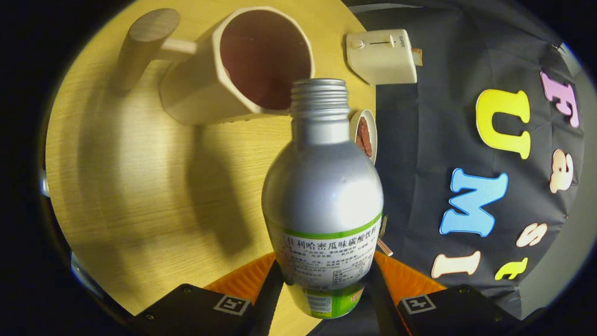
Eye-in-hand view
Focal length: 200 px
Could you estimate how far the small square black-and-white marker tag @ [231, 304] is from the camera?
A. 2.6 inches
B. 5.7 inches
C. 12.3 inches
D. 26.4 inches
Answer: A. 2.6 inches
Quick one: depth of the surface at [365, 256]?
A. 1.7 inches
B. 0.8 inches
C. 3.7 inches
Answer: C. 3.7 inches
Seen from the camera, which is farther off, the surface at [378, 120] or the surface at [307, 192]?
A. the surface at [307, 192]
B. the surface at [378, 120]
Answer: B. the surface at [378, 120]
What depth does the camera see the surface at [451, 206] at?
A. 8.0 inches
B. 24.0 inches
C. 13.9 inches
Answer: B. 24.0 inches
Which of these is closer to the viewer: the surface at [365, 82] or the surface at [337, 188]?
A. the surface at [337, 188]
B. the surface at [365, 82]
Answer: A. the surface at [337, 188]
